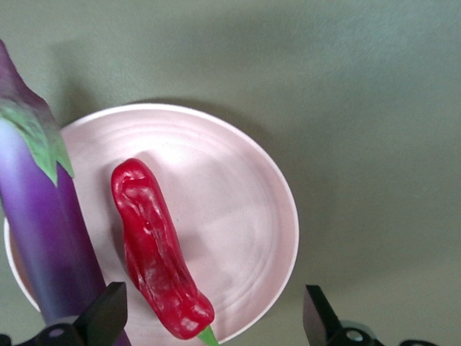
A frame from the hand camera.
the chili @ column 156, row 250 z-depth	20cm
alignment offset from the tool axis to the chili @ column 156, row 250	Left by 4cm, up by 2cm
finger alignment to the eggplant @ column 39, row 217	Left by 9cm, up by 5cm
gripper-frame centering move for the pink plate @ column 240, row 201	Right by 1cm, up by 5cm
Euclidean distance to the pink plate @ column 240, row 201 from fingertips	8cm
